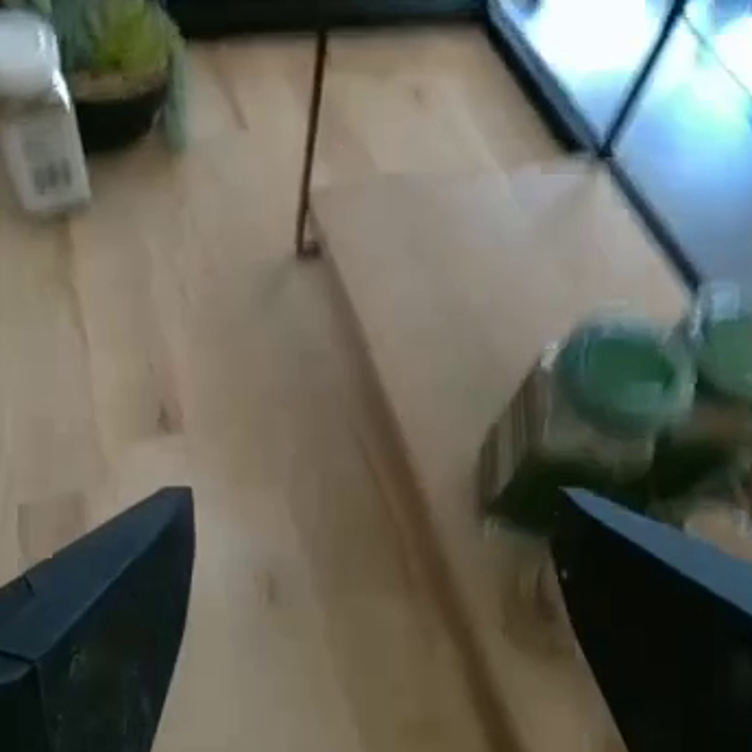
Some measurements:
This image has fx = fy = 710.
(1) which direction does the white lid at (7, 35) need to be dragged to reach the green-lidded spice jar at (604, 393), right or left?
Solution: Right.
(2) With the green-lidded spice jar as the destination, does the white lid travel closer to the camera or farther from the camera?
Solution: Closer.
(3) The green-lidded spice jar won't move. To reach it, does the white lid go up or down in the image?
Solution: Down.
